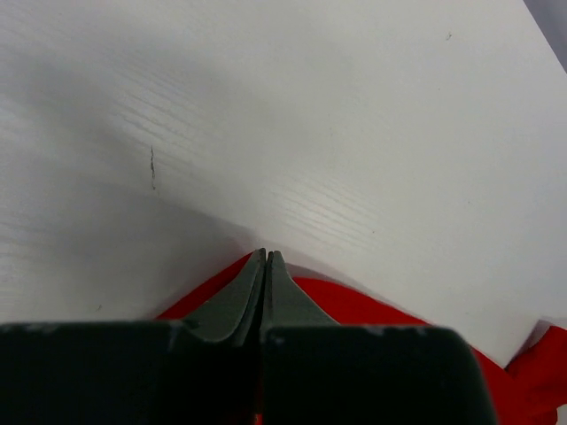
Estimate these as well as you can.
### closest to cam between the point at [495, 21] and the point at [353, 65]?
The point at [353, 65].

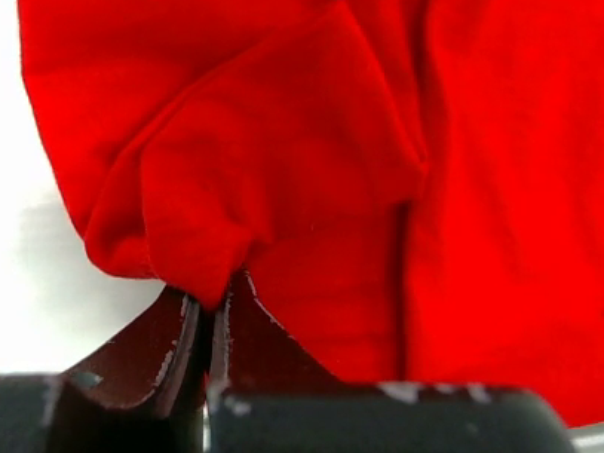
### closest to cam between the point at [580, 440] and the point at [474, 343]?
The point at [474, 343].

